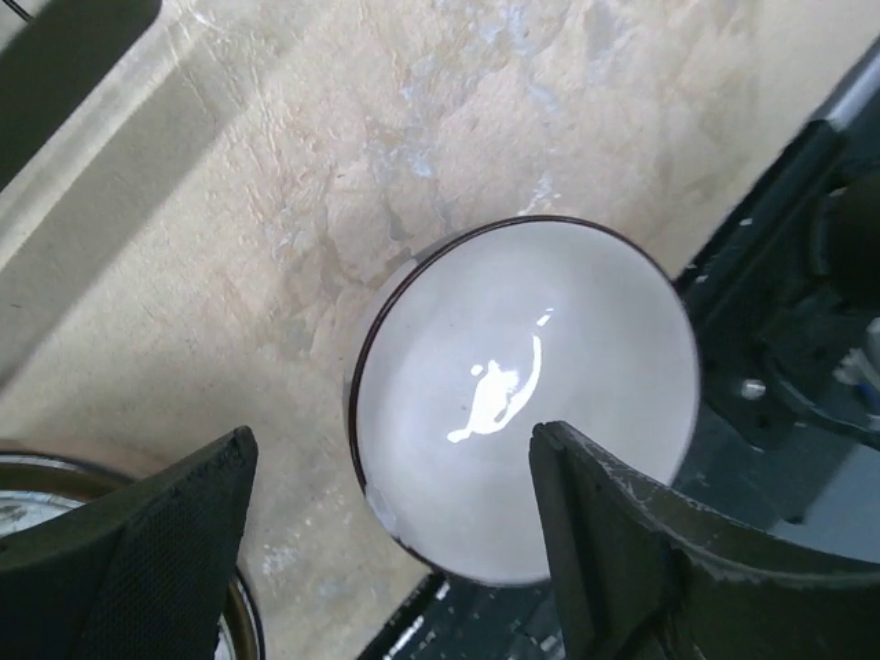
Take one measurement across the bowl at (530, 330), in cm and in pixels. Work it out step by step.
True span ~ 11.2 cm
Edges: (370, 505), (664, 273)
Apparent span = sqrt((664 - 370)**2 + (505 - 273)**2) = 375 px
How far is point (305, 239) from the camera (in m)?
0.213
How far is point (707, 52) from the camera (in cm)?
24.4
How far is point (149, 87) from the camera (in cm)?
19.4
